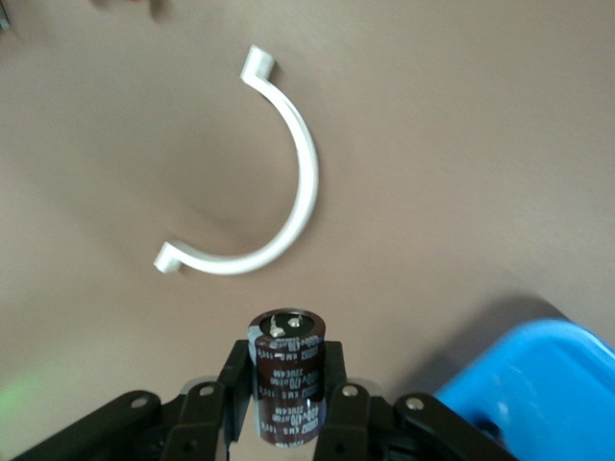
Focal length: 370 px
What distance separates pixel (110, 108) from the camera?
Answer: 0.327 metres
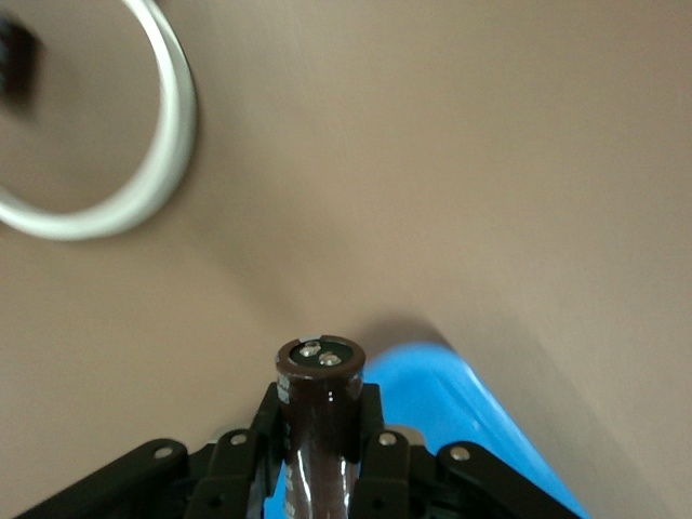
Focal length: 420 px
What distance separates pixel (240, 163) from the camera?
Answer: 0.261 metres
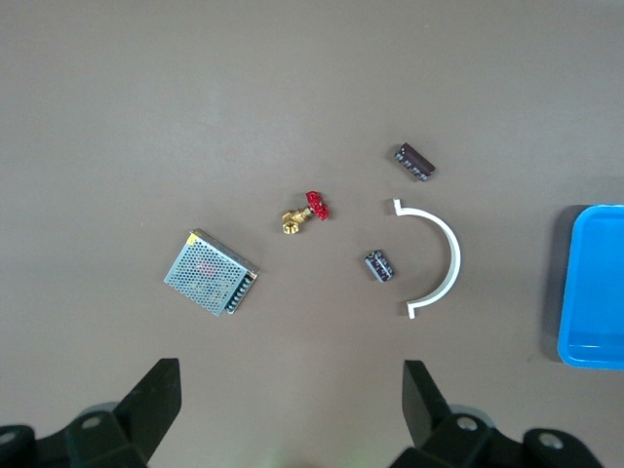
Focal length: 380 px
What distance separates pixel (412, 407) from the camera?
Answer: 0.135 metres
